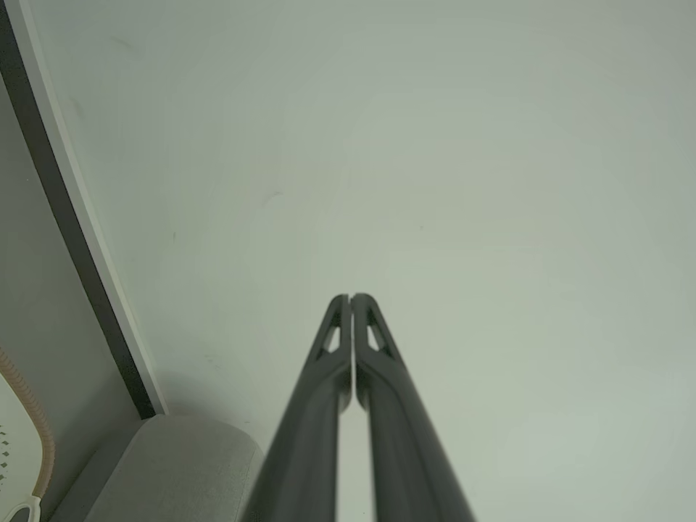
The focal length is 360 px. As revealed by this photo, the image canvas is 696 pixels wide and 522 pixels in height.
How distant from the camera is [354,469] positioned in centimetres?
90.2

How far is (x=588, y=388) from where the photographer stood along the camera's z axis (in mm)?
751

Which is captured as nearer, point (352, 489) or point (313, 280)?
point (313, 280)

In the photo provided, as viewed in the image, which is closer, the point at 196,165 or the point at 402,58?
the point at 402,58

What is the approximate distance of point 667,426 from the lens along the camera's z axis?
79.6 cm

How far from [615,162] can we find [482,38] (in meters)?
0.276

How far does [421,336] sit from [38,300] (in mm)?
675

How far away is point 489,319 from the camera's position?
2.220 feet

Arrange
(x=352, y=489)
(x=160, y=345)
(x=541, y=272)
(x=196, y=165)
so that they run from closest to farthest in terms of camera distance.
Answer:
(x=196, y=165)
(x=541, y=272)
(x=160, y=345)
(x=352, y=489)

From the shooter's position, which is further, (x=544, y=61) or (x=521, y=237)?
(x=521, y=237)

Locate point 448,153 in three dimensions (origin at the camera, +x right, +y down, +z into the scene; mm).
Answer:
(150, -161, 537)

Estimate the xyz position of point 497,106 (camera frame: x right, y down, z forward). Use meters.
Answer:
(0.211, -0.218, 0.505)

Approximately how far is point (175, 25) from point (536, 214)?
0.594 meters

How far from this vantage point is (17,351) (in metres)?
0.515

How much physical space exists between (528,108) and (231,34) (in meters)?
0.419

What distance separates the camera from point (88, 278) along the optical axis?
64.3 cm

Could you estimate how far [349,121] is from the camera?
51.9 cm

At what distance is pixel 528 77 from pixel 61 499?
3.278 feet

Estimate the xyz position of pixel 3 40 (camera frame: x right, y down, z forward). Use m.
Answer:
(-0.475, -0.306, 0.464)

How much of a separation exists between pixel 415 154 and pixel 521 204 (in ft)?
0.635

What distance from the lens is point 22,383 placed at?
0.364 m

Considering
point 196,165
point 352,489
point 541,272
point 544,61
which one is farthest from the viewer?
point 352,489

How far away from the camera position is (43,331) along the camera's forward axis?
565mm
